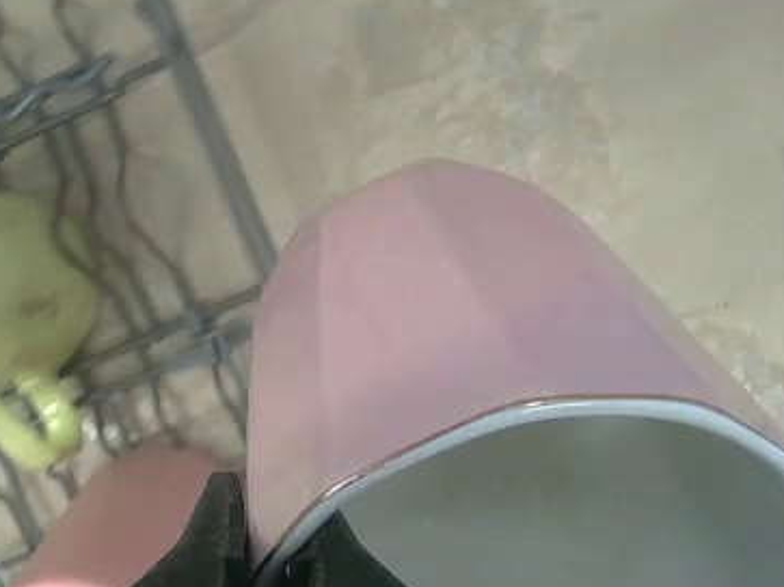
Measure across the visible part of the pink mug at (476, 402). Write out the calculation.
Real span ≈ 7.2 cm
Endpoints: (252, 400), (757, 406)
Span in the image = sqrt((757 - 252)^2 + (406 - 400)^2) = 505 px
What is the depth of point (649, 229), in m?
0.357
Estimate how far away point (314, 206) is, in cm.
36.6
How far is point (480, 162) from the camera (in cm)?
35.7
